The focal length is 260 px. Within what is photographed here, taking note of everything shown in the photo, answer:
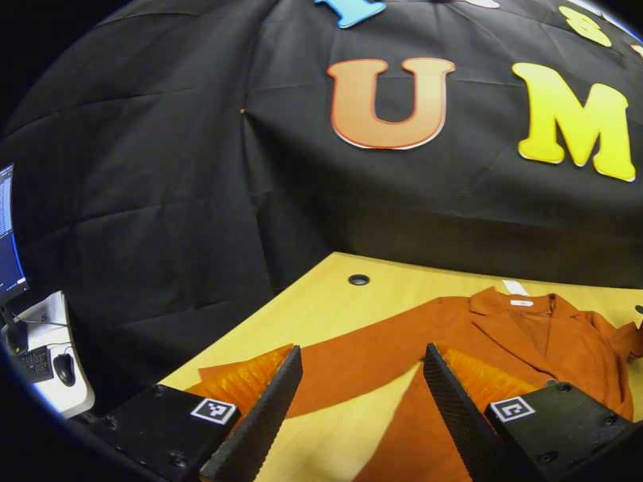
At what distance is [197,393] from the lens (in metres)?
0.08

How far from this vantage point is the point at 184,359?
639 mm

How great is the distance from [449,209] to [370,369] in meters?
0.41

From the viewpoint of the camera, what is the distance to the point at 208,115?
588mm

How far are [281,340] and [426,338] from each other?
0.24 m

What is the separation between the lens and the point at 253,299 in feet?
2.48

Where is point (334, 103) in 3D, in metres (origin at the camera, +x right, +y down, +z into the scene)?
(0.016, -0.389, 0.548)

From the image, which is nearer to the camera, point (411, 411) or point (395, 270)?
point (411, 411)

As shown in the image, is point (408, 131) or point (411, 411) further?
point (408, 131)

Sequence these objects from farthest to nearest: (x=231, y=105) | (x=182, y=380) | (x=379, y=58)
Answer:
(x=231, y=105)
(x=379, y=58)
(x=182, y=380)

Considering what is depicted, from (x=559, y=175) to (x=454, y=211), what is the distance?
0.27 metres

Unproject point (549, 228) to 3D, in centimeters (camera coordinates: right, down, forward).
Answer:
(49.2, -3.6, 38.9)

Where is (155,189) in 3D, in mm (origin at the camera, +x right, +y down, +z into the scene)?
(-452, -155, 559)

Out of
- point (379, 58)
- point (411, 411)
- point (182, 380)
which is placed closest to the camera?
point (411, 411)

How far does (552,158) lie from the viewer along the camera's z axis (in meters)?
0.33

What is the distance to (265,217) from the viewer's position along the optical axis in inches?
29.54

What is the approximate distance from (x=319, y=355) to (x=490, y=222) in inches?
18.22

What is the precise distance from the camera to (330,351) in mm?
353

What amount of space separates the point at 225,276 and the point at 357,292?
402mm

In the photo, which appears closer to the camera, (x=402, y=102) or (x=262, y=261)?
(x=402, y=102)

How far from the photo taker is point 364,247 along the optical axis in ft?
2.26

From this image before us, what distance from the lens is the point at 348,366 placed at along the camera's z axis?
319 millimetres

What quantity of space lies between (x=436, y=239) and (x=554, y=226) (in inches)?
11.59
